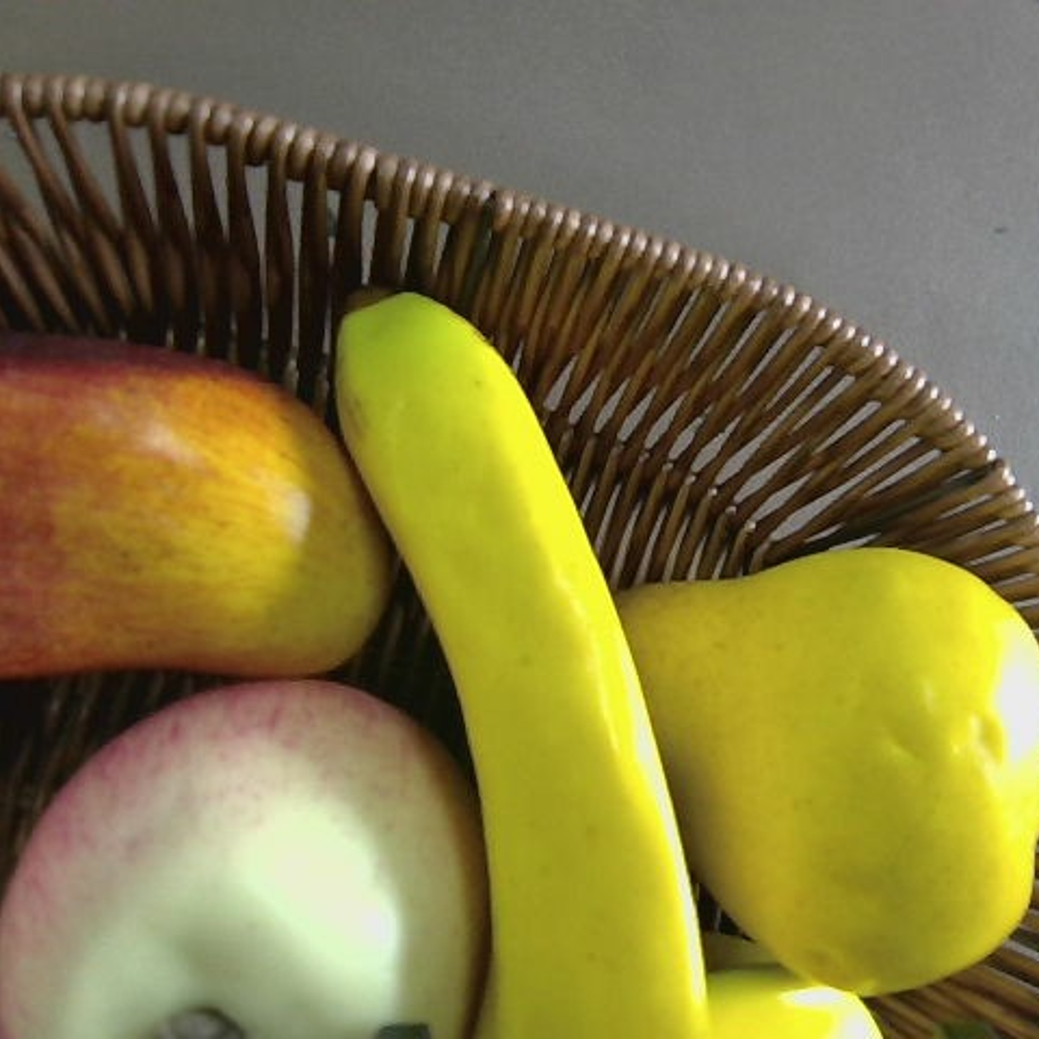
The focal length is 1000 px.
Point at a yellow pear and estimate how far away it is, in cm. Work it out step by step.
Pixel: (853, 702)
Opposite edges: (818, 554), (895, 989)
Size in pixels = sqrt((895 - 818)**2 + (989 - 554)**2) = 442 px
Physical size ~ 7.1 cm
Distance = focal length * physical size / size in pixels = 1000 * 7.1 / 442 = 16.1 cm
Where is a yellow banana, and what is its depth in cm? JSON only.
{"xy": [594, 918], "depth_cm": 13.8}
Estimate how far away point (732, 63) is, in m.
0.225
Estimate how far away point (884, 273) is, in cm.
23.3
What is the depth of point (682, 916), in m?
0.140
